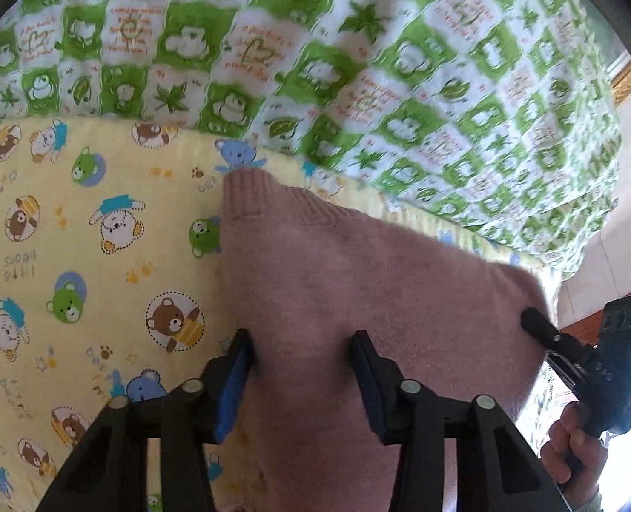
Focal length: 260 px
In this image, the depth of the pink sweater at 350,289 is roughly 14 cm.
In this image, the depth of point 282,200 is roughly 15 cm.
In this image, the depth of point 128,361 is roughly 10 cm.
